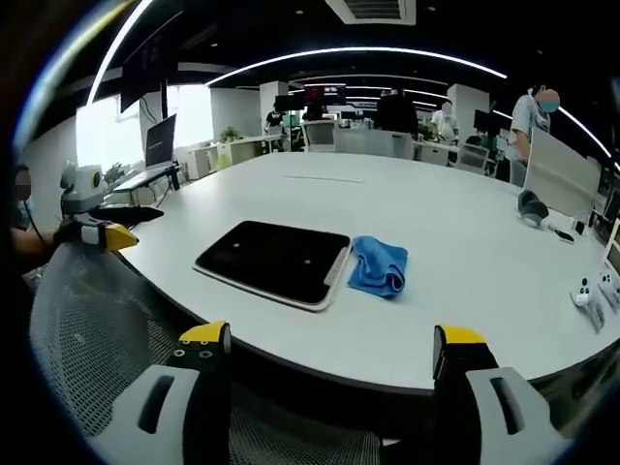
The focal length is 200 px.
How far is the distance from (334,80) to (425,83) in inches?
112.40

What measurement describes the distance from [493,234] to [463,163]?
2.497 metres

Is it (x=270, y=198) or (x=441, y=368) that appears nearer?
(x=441, y=368)

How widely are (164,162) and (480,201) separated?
1.304m

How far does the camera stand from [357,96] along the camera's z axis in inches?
210.77

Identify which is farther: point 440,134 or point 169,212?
point 440,134

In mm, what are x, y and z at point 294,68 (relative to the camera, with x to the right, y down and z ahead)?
(-752, -4588, 4169)

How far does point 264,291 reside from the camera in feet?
0.783

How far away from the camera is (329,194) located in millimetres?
539

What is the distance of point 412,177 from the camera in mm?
704

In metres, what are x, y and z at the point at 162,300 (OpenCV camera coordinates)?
(-0.247, 0.101, 0.234)

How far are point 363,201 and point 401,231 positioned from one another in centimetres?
15.7

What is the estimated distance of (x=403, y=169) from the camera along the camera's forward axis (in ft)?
2.736

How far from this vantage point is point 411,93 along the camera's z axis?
4.748 m

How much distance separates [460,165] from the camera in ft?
6.992

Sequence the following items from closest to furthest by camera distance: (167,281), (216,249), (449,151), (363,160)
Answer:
(167,281) < (216,249) < (363,160) < (449,151)

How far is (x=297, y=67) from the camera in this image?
162.59 inches

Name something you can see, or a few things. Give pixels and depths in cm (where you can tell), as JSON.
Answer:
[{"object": "dark mirror", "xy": [274, 262]}, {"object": "crumpled blue cloth", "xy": [379, 266], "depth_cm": 24.4}, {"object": "game controller", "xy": [589, 298]}]
